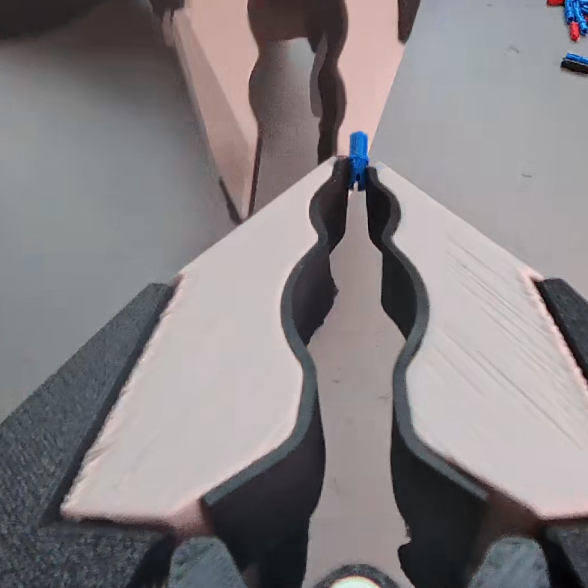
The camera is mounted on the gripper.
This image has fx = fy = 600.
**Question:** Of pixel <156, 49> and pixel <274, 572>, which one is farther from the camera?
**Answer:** Pixel <156, 49>

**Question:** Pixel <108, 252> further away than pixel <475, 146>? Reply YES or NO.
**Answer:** NO

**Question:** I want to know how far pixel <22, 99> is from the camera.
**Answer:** 0.276 metres

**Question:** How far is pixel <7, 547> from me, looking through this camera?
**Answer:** 0.067 metres

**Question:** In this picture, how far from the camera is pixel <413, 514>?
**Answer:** 0.079 metres

